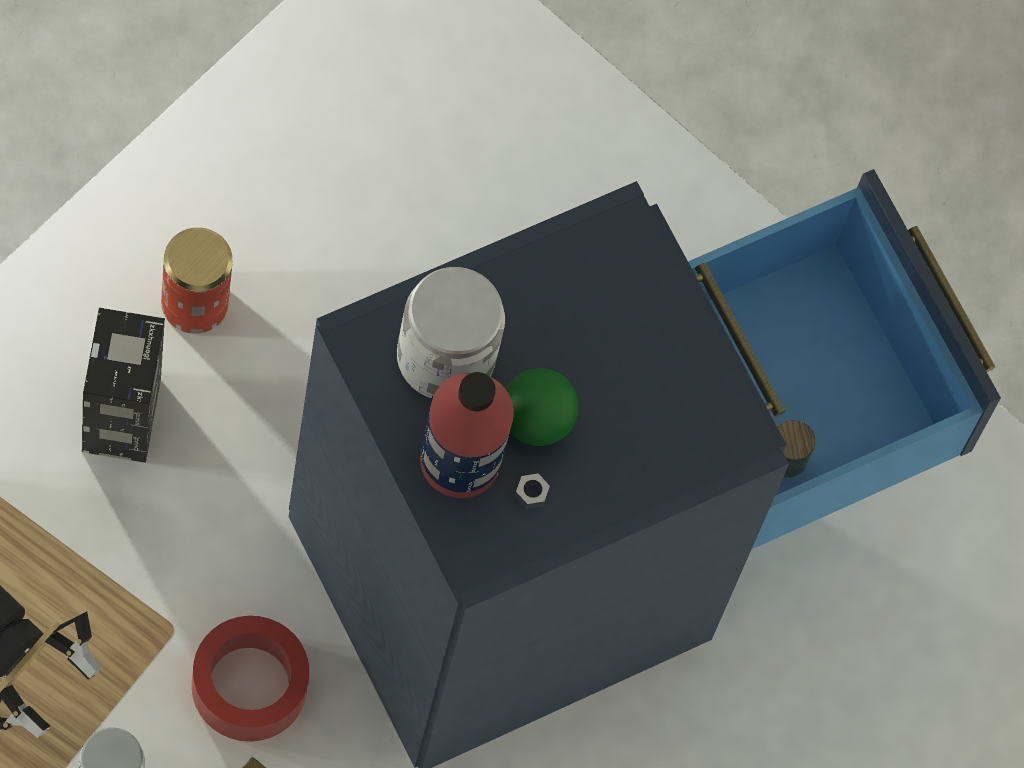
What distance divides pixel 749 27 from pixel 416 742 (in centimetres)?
156.1

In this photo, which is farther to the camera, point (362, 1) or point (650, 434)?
point (362, 1)

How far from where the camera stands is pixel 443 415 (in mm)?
3930

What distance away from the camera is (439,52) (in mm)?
4756

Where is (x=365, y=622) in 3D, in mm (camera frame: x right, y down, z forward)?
(-137, 224, 4426)

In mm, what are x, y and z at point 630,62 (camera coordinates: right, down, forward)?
(143, -389, 5707)

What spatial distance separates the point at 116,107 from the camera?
18.451 ft

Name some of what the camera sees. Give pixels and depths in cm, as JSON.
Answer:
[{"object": "box", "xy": [122, 384], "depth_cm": 442.4}, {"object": "jar", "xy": [449, 328], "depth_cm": 398.2}]

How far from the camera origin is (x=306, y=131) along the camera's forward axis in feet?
15.461

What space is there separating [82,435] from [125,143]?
1.134 metres

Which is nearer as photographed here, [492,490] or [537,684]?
[492,490]

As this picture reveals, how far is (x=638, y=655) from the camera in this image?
4.478 meters

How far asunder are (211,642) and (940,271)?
0.772 m

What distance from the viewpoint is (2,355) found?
460.0 centimetres

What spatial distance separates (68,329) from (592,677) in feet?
2.052

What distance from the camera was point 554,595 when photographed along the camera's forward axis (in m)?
4.116

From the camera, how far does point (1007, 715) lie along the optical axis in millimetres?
4566

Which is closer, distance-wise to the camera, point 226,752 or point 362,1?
point 226,752
